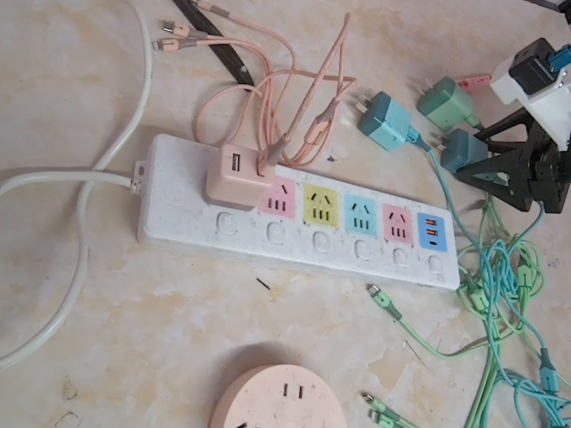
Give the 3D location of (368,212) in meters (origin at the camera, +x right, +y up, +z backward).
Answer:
(0.074, 0.000, -0.389)

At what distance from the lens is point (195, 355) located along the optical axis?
0.997 feet

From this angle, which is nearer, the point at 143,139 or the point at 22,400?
the point at 22,400

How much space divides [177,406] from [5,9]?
31.0 centimetres

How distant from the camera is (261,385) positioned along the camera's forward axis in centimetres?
29.1

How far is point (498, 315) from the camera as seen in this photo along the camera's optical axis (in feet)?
1.511

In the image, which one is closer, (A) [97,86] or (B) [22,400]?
(B) [22,400]

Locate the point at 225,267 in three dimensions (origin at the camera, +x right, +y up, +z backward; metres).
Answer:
(-0.050, -0.041, -0.338)

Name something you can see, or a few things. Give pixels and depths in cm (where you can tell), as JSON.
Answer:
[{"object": "thin braided cables", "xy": [546, 367]}, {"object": "peach-pink boxy plug", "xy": [232, 180], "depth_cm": 28.2}, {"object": "long white plastic power strip", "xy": [303, 254], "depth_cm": 34.1}]

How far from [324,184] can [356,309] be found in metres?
0.111

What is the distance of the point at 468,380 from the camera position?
42.2 centimetres

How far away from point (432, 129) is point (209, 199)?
32.1 centimetres

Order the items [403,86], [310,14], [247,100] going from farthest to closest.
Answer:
[403,86]
[310,14]
[247,100]

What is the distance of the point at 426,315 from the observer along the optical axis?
1.387ft

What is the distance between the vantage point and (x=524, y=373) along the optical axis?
463 mm

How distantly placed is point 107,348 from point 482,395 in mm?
356

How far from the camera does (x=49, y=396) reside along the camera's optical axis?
25.3 centimetres

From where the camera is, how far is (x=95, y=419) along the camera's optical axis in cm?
26.1
